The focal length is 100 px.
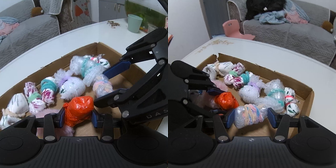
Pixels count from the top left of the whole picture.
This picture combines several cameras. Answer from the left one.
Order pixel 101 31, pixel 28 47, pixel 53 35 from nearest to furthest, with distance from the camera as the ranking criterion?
pixel 101 31 < pixel 28 47 < pixel 53 35

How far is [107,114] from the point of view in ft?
0.342

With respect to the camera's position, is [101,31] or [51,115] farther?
[101,31]

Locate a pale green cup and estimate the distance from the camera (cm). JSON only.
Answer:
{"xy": [134, 23], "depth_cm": 33.5}

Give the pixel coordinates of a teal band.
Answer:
[85, 68]

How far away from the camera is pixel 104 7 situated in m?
0.997

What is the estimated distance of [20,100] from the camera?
162 mm

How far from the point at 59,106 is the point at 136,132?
0.153 metres

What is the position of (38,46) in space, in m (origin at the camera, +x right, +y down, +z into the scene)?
(-0.179, -0.153, 0.333)

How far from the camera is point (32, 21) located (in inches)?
31.83

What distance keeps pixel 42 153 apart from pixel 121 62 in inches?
5.78

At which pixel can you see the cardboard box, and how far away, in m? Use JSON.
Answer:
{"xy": [105, 46], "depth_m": 0.218}

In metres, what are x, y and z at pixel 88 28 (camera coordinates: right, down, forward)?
(0.022, -0.263, 0.399)

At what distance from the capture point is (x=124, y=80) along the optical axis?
0.701 feet

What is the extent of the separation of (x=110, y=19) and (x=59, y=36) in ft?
3.580

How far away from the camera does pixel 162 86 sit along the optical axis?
2.25 inches

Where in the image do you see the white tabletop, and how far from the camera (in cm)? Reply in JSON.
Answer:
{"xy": [53, 45], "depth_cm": 32.4}

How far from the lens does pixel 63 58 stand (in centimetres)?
20.9

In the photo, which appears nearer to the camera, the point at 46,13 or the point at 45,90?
the point at 45,90

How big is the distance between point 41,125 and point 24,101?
10.5 cm

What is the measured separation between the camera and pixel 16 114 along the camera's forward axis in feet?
0.487
